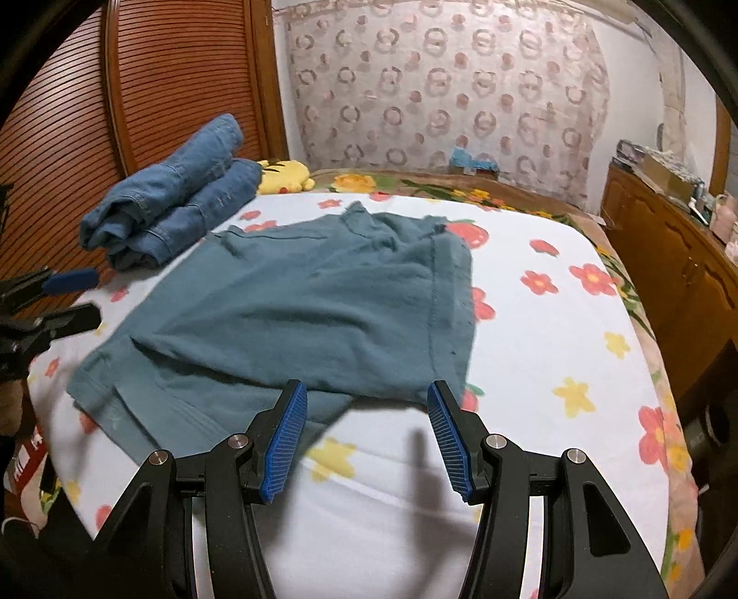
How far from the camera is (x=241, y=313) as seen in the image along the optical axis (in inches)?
7.82

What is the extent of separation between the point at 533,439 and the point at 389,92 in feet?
7.161

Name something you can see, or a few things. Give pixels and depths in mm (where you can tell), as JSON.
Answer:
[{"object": "louvered wooden door", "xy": [139, 83]}, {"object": "yellow plush toy", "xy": [286, 175], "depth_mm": 1080}]

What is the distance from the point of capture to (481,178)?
4.120 ft

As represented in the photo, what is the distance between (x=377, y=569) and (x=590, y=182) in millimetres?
2288

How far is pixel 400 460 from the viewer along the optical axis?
12.9 centimetres

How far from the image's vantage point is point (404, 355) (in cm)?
16.6

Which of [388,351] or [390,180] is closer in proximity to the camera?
[388,351]

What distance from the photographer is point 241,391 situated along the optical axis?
0.544ft

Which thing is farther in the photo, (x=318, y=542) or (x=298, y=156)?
(x=298, y=156)

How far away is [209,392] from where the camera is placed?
0.542 feet

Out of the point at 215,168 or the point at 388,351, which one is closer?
the point at 388,351

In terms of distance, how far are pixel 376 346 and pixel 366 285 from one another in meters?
0.057

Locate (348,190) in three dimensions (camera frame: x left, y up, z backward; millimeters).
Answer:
(66, 549, -1182)

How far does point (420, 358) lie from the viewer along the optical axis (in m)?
0.166

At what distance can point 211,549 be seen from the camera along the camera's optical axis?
40 millimetres

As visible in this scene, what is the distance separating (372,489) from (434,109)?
7.025ft

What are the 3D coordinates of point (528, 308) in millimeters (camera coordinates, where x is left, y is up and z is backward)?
(-125, 8, -198)
